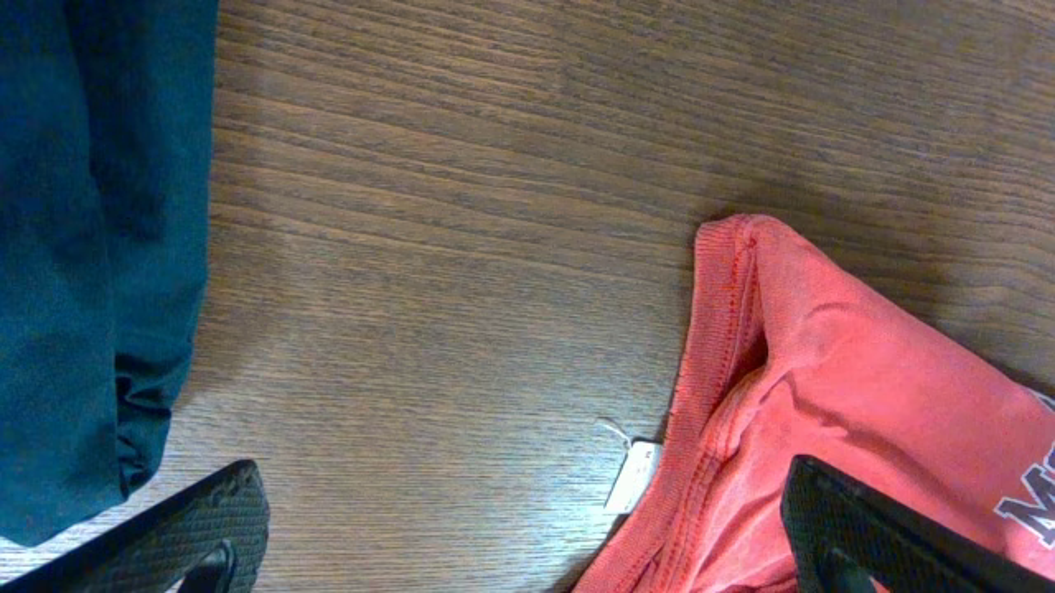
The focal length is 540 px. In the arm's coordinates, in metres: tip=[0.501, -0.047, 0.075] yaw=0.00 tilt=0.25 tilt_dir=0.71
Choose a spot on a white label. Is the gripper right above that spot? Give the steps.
White label: at (643, 455)
Spot straight below the gripper: (479, 329)
Offset right in the picture ~ 0.060 m
Offset up in the picture ~ -0.054 m
Picture right, in the arm's axes = (cos(yaw), sin(yaw)) = (cos(0.00), sin(0.00)) = (1.000, 0.000)
Picture up, in the arm's axes = (-sin(yaw), cos(yaw)) = (0.000, 1.000)
Move = offset right * picture right + offset up * picture up = 0.060 * (1.000, 0.000) + (-0.054) * (0.000, 1.000) = (0.060, -0.054) m
Target = tip + move = (0.501, -0.047) + (0.060, -0.054) = (0.561, -0.101) m
Length of the move = sqrt(0.060**2 + (-0.054)**2) = 0.081 m
Lined up (within 0.02 m)? 0.081 >= 0.02, so no
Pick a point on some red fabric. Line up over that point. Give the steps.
Red fabric: at (821, 378)
Spot straight below the gripper: (479, 329)
Offset right in the picture ~ 0.123 m
Offset up in the picture ~ -0.023 m
Picture right, in the arm's axes = (cos(yaw), sin(yaw)) = (cos(0.00), sin(0.00)) = (1.000, 0.000)
Picture up, in the arm's axes = (-sin(yaw), cos(yaw)) = (0.000, 1.000)
Move = offset right * picture right + offset up * picture up = 0.123 * (1.000, 0.000) + (-0.023) * (0.000, 1.000) = (0.123, -0.023) m
Target = tip + move = (0.501, -0.047) + (0.123, -0.023) = (0.624, -0.070) m
Length of the move = sqrt(0.123**2 + (-0.023)**2) = 0.125 m
Already lined up (within 0.02 m)? 0.125 >= 0.02, so no
